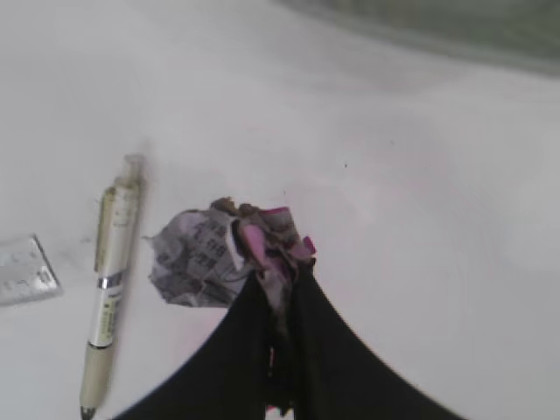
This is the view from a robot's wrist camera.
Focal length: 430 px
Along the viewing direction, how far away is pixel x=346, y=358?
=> Around 7.6cm.
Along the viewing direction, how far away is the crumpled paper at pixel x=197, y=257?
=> Around 12.9cm.
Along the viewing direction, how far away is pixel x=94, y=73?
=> Around 17.7cm.
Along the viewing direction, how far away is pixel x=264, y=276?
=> Around 10.9cm.
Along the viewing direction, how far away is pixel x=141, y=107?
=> Around 18.1cm.
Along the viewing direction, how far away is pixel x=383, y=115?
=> Around 18.1cm.
